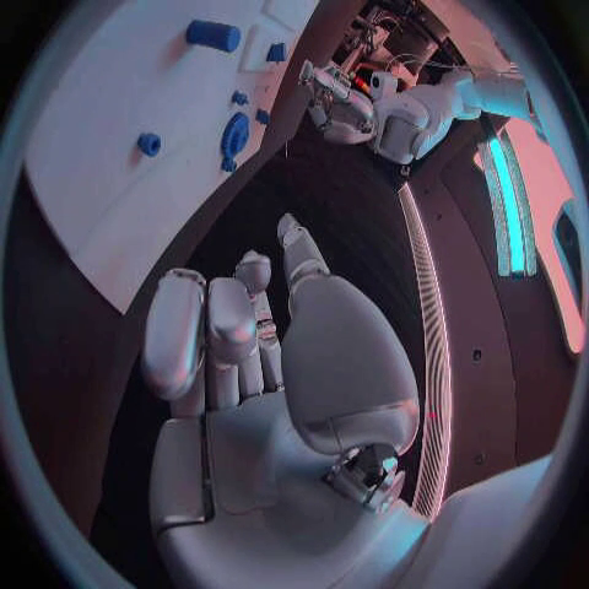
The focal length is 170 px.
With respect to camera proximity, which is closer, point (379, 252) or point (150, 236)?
point (150, 236)

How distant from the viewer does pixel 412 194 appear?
203.8 cm

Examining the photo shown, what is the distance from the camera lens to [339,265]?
967 millimetres

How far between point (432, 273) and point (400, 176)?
5.893 feet

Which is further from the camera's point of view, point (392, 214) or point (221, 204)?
point (392, 214)

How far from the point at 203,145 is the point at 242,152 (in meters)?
0.14

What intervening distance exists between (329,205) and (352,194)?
1.522ft

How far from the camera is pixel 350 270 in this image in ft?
3.27

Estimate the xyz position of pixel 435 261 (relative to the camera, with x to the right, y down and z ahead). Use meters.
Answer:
(1.560, -0.283, 1.356)

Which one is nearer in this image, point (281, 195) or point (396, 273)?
point (281, 195)

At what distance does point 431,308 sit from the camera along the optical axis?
1200 millimetres

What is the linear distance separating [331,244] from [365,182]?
4.216ft

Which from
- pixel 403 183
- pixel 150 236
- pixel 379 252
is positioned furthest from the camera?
pixel 403 183

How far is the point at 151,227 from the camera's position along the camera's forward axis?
13.9cm

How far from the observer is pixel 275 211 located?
901 millimetres

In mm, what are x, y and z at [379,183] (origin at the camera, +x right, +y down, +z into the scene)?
(1322, -1311, 2008)

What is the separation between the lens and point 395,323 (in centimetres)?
102.2

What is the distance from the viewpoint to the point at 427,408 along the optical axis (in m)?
0.85

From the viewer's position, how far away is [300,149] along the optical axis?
4.393ft

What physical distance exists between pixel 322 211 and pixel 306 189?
0.18 metres

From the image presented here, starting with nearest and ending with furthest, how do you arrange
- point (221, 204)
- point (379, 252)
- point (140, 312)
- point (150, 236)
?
point (150, 236), point (140, 312), point (221, 204), point (379, 252)

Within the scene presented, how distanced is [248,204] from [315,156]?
1.02 m

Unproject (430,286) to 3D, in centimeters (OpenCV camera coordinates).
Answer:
(140.0, -6.7, 129.7)
